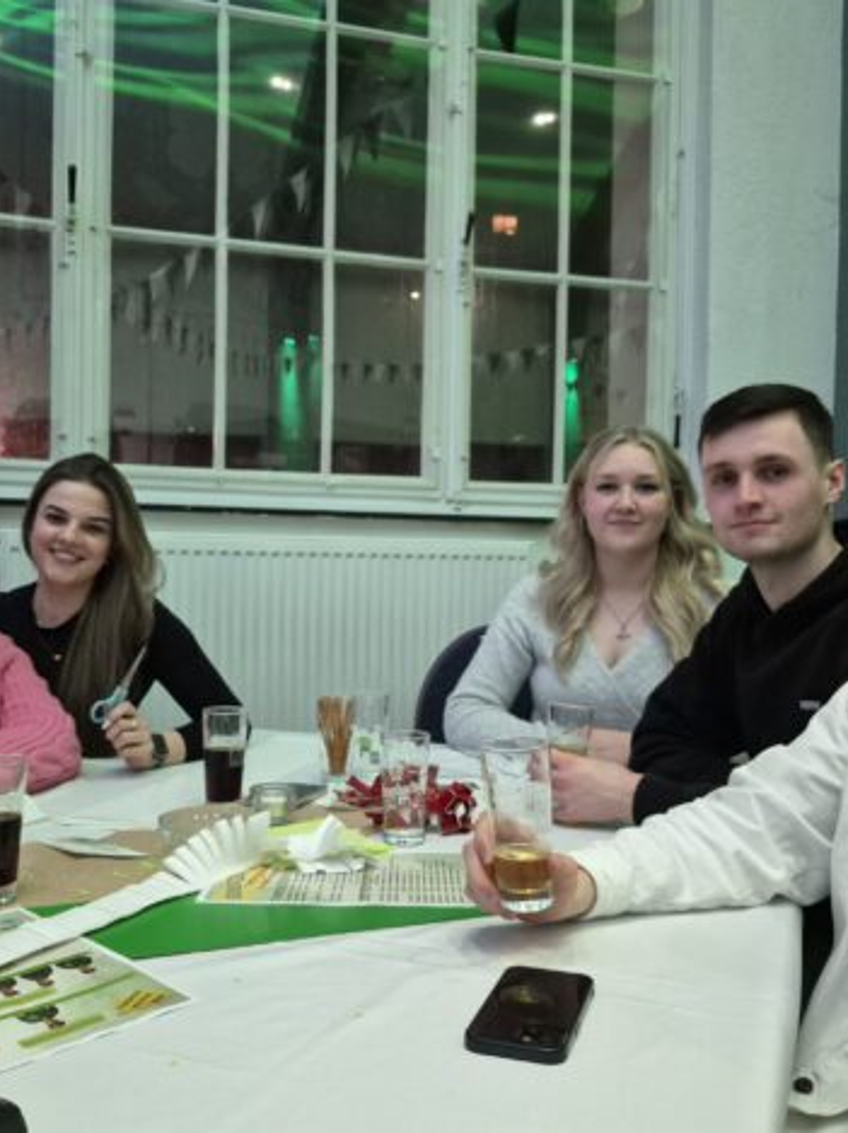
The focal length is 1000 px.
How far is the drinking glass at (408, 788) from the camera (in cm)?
126.5
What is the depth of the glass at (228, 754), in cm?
146.7
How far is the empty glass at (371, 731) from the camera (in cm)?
163.7
